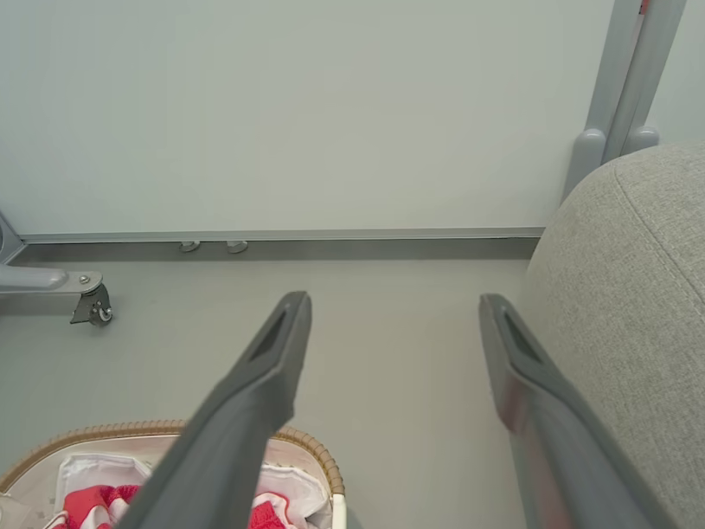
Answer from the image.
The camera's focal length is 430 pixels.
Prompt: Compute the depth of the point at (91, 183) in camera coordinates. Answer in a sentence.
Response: The depth of the point at (91, 183) is 27.3 inches.

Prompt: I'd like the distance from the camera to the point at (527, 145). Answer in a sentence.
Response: From where the picture was taken, the point at (527, 145) is about 22.2 inches away.

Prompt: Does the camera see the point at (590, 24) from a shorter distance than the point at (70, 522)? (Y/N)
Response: N.

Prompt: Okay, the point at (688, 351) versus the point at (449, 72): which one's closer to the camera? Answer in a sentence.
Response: Of the point at (688, 351) and the point at (449, 72), the lower depth value goes to the point at (688, 351).

